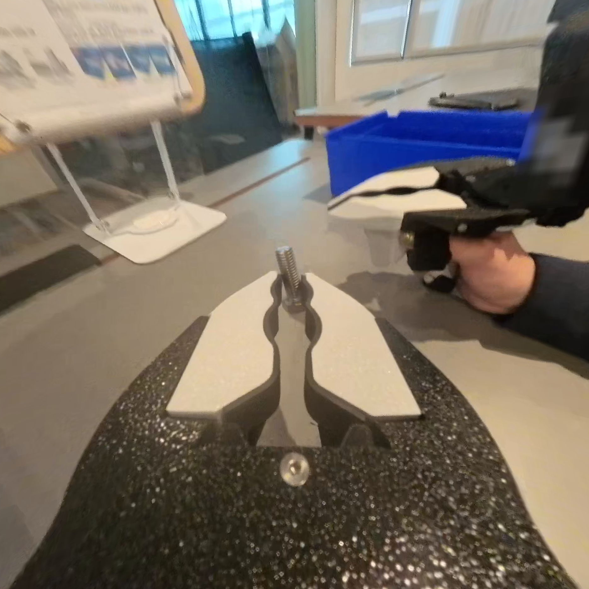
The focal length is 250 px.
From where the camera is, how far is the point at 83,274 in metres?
0.34

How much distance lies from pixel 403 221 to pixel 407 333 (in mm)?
109

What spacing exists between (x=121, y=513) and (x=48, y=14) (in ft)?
1.59

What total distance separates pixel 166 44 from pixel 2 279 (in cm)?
40.9

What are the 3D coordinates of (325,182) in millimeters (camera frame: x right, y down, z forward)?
(63, -236, 529)

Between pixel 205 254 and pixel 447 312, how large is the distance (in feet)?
1.01

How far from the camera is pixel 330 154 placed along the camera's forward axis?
0.42 m

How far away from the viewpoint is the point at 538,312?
0.654 ft

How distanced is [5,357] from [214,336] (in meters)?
0.31

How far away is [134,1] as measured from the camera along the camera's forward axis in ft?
1.08

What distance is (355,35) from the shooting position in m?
3.32

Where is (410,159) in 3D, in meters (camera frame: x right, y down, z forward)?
(0.158, -0.185, 0.345)

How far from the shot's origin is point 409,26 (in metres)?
2.96

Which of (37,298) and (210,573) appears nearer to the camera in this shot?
(210,573)

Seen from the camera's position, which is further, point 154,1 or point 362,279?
point 154,1

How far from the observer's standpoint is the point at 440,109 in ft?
2.14

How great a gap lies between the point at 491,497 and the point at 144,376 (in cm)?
8.6

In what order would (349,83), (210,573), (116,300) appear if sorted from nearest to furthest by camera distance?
1. (210,573)
2. (116,300)
3. (349,83)

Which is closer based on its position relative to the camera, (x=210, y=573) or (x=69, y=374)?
(x=210, y=573)

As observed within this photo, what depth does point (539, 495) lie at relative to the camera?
0.482 ft

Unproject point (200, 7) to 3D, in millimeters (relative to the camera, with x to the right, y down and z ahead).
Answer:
(-1550, -4698, 4084)

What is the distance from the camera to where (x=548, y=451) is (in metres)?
0.16

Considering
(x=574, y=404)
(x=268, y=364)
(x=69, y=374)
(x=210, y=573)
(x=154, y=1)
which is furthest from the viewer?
(x=154, y=1)
